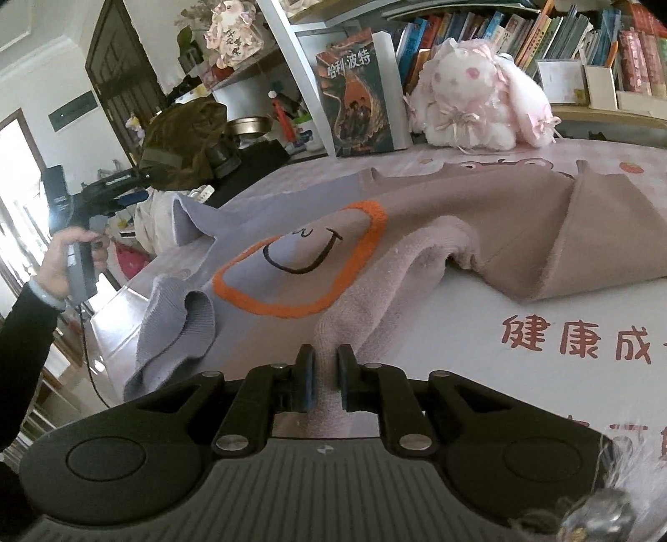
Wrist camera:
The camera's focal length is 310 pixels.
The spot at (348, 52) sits 46.5 centimeters from the camera.
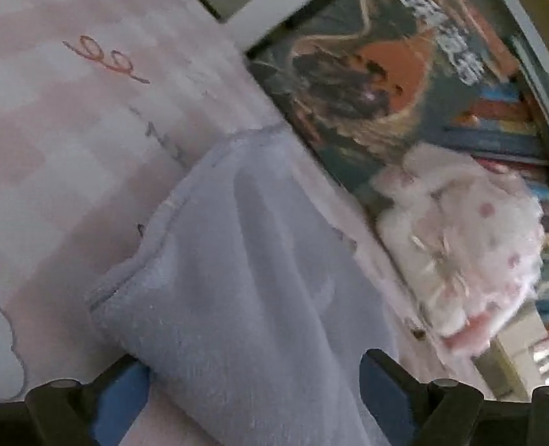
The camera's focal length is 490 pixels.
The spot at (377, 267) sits 46.7 centimeters from the camera.
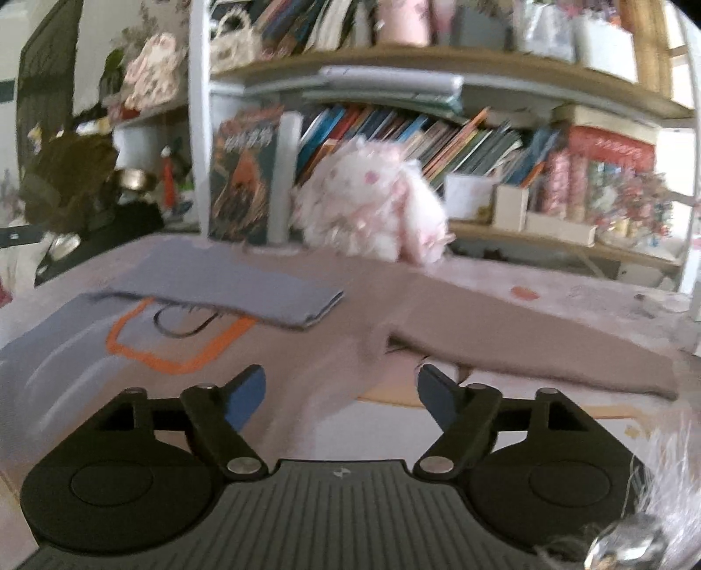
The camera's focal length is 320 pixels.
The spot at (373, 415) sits 20.2 centimeters from the camera.
